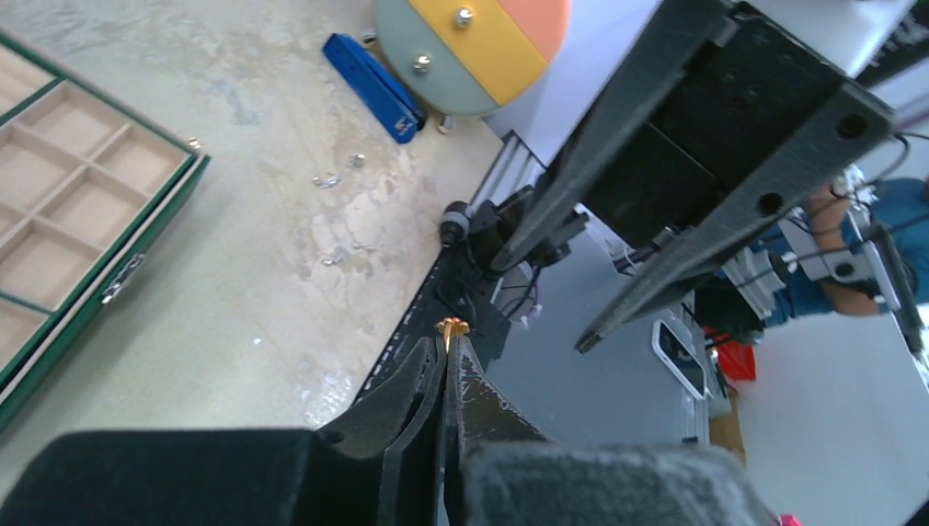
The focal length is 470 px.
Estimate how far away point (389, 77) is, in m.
0.603
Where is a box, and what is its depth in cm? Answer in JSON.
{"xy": [101, 174], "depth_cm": 30.3}
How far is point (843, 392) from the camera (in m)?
2.411
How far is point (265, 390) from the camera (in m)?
0.370
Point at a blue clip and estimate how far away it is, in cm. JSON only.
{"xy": [385, 98], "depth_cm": 58.4}
